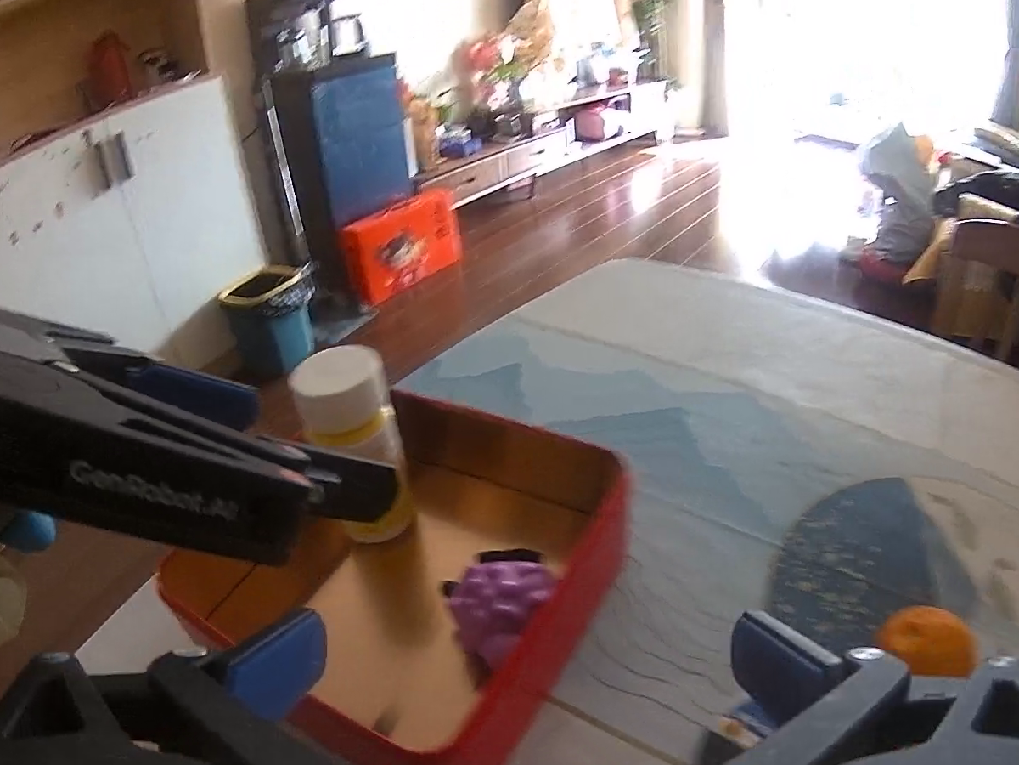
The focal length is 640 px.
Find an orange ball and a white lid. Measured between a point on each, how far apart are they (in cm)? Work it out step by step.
Orange ball: pixel (929, 638), depth ≈ 23.2 cm
White lid: pixel (340, 389), depth ≈ 28.2 cm
Gap across the image ≈ 28.5 cm
Depth gap = 28.2 − 23.2 = 5.0 cm
Distance = √(gap across the image² + depth gap²) = √(28.5² + 5.0²) = 28.9 cm
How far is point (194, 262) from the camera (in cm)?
167.7
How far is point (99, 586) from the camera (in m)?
1.252
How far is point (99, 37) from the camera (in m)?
1.260
